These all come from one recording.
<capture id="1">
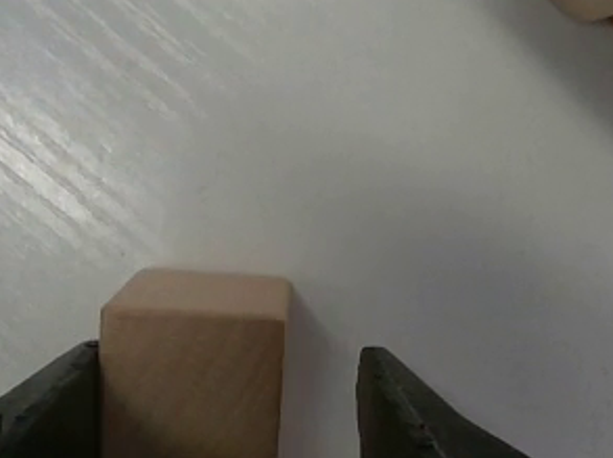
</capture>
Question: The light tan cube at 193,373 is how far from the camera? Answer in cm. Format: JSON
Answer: {"estimate_cm": 13.1}

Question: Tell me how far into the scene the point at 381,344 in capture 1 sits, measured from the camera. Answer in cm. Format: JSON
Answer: {"estimate_cm": 16.0}

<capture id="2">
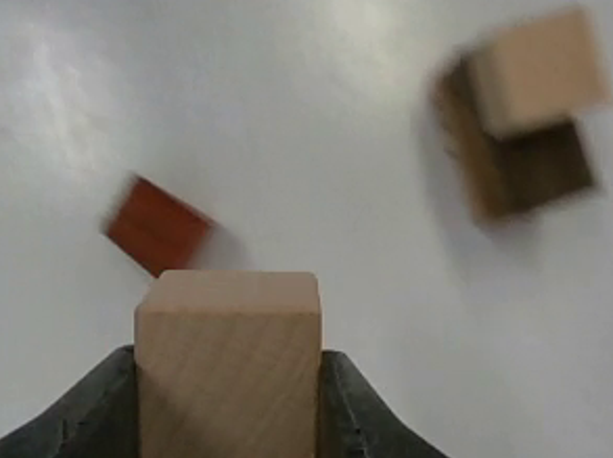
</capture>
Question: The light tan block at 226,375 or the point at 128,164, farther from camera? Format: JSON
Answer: {"estimate": "point at 128,164"}

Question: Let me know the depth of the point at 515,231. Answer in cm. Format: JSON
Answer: {"estimate_cm": 35.0}

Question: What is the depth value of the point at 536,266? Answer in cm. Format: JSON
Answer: {"estimate_cm": 35.0}

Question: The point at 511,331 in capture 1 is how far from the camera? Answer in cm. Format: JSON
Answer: {"estimate_cm": 15.9}

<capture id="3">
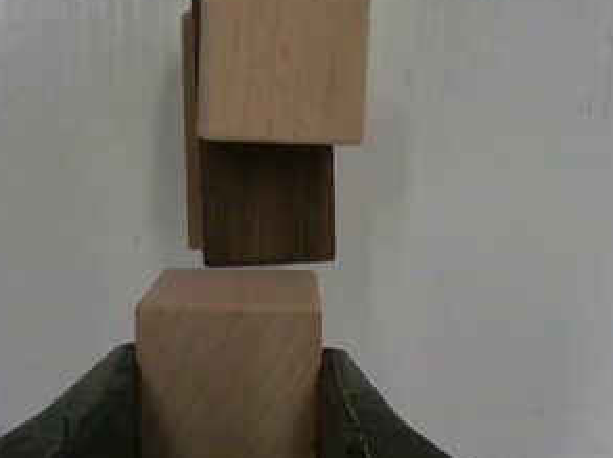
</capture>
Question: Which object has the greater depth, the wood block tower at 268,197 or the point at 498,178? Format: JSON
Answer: {"estimate": "point at 498,178"}

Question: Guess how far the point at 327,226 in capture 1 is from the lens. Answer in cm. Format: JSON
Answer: {"estimate_cm": 15.6}

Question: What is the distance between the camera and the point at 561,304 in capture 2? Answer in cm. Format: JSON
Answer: {"estimate_cm": 35.0}

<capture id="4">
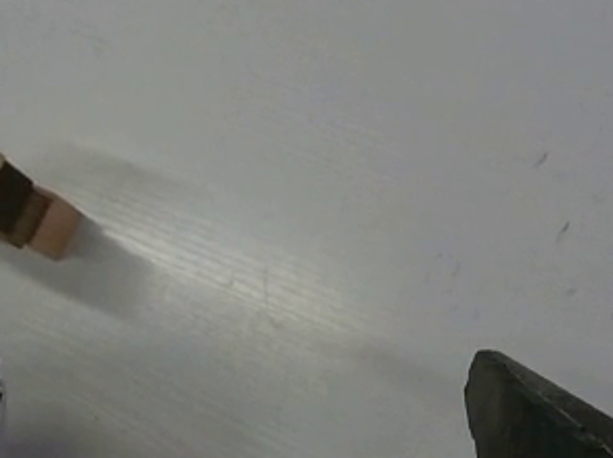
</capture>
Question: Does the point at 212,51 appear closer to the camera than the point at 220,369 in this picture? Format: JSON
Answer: {"estimate": false}

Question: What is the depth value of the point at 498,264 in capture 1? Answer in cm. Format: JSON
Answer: {"estimate_cm": 15.7}

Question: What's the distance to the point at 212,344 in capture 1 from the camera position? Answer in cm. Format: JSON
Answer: {"estimate_cm": 13.0}

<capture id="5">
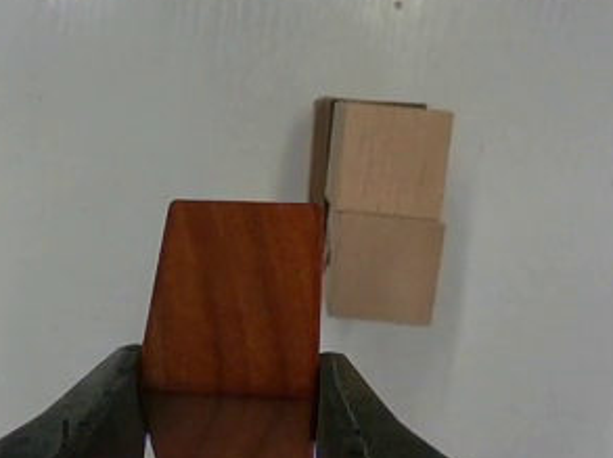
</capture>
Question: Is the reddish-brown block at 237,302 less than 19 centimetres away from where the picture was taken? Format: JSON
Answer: {"estimate": true}

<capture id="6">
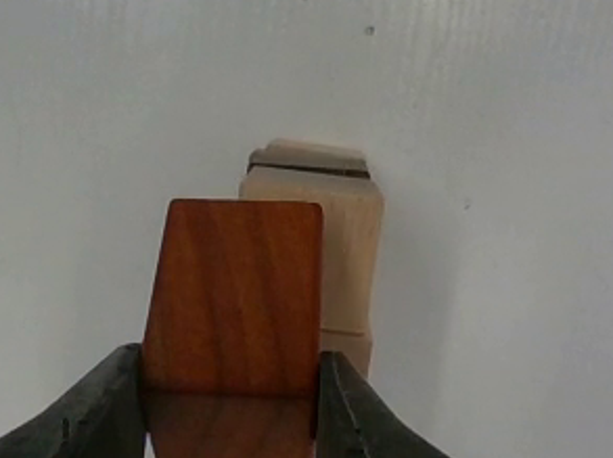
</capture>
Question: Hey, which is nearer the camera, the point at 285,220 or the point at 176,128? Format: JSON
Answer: {"estimate": "point at 285,220"}

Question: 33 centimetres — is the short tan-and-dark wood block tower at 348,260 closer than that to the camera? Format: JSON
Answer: {"estimate": true}

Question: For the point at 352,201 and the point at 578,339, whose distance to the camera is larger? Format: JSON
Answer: {"estimate": "point at 578,339"}

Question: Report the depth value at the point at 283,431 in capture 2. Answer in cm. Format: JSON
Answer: {"estimate_cm": 13.4}

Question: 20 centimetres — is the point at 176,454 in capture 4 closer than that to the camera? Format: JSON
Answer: {"estimate": false}

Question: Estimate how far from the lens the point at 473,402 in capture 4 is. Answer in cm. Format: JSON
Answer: {"estimate_cm": 14.7}

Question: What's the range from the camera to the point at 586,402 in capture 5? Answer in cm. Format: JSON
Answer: {"estimate_cm": 34.9}

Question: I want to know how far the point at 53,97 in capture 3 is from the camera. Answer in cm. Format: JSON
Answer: {"estimate_cm": 24.1}

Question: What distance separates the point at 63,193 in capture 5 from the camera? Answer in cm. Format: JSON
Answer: {"estimate_cm": 32.5}

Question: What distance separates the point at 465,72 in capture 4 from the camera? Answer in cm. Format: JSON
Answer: {"estimate_cm": 41.9}

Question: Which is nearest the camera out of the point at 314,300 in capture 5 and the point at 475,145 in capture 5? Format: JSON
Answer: {"estimate": "point at 314,300 in capture 5"}

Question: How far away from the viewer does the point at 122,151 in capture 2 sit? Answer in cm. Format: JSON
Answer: {"estimate_cm": 34.8}

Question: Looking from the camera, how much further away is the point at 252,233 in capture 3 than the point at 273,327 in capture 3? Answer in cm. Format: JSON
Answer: {"estimate_cm": 4.7}

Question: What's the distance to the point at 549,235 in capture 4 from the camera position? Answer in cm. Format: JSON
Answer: {"estimate_cm": 38.4}

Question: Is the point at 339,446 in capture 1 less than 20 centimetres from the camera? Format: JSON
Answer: {"estimate": true}

